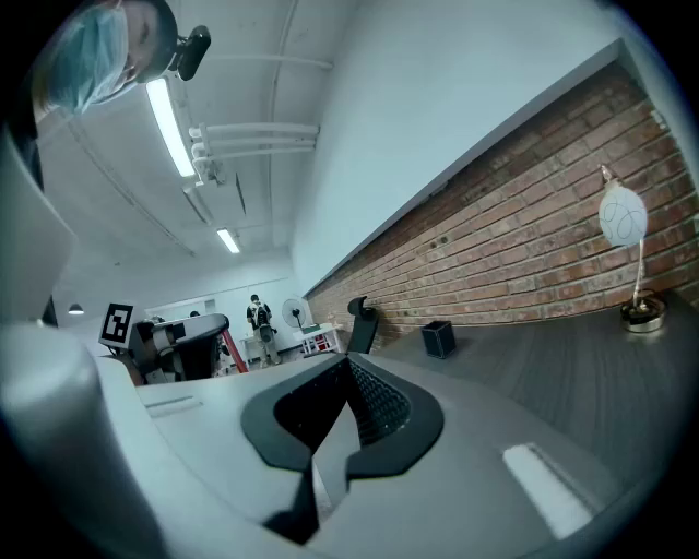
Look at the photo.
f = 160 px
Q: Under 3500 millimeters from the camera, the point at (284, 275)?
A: No.
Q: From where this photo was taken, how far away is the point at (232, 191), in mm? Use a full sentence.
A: The range from the camera to the point at (232, 191) is 1817 millimeters.
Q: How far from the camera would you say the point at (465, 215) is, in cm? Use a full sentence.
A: From the lens, the point at (465, 215) is about 61.5 centimeters away.
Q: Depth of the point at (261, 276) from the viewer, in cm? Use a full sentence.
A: The range from the camera to the point at (261, 276) is 442.1 centimeters.
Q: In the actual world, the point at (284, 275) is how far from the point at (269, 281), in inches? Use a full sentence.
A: The distance of the point at (284, 275) from the point at (269, 281) is about 18.5 inches.
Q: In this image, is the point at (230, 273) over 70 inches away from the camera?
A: Yes.
